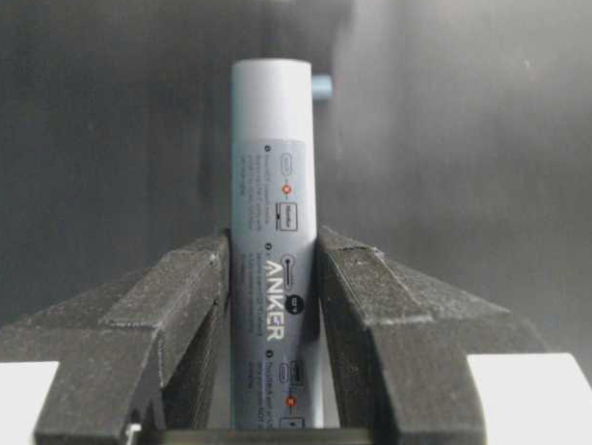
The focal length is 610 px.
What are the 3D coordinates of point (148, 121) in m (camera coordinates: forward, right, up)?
(0.278, -0.067, 0.046)

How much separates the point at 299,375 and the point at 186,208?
0.134 m

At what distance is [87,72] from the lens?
0.284 metres

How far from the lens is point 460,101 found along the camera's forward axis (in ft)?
0.943

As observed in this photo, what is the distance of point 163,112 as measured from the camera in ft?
0.916

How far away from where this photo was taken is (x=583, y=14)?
0.303 meters

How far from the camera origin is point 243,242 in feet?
0.507

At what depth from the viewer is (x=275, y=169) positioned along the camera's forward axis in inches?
6.11

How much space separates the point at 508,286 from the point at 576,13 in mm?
144

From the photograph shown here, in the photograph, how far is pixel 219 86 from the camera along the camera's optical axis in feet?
0.929

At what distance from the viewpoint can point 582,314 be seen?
264mm

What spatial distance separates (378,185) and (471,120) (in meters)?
0.055

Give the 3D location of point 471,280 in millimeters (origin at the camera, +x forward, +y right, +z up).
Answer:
(267, 76, -25)

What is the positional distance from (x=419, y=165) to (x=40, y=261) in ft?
0.562

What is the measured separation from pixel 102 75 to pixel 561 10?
0.225 meters

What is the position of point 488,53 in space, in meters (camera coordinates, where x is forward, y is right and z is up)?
(0.295, 0.092, 0.081)

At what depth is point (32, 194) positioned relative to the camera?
267mm

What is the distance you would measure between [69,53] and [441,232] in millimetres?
191
